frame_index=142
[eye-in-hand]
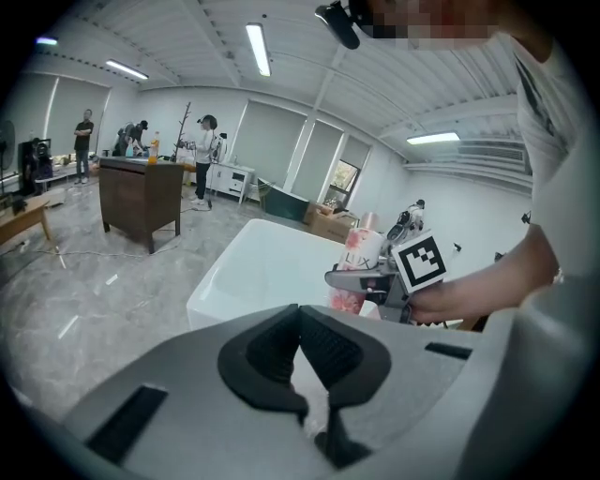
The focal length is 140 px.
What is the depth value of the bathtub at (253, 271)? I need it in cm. About 70 cm.
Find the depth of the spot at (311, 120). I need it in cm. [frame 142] About 307 cm.
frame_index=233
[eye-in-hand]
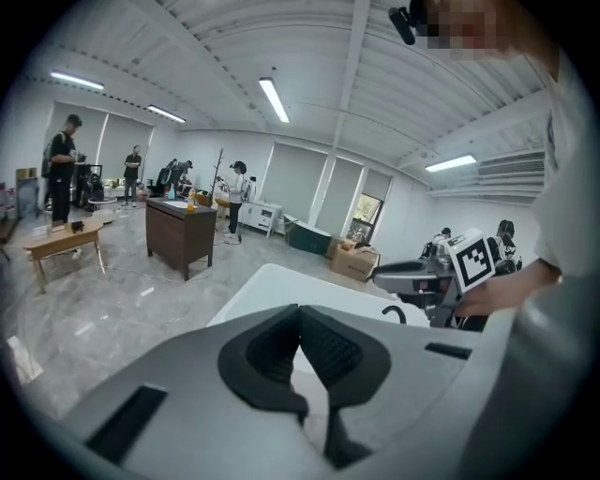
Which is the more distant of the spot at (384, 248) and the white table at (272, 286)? The spot at (384, 248).
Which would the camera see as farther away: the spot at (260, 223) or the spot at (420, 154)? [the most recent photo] The spot at (260, 223).
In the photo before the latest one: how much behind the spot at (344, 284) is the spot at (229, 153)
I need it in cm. About 300 cm.
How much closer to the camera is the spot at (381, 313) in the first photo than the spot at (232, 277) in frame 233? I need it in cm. 152 cm.
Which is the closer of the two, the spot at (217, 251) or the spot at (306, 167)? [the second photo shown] The spot at (217, 251).
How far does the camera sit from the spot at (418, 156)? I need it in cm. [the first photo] About 304 cm.
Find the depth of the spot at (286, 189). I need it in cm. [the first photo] About 376 cm.
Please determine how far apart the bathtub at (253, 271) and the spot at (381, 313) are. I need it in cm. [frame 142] About 63 cm.
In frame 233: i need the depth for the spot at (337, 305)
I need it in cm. About 106 cm.
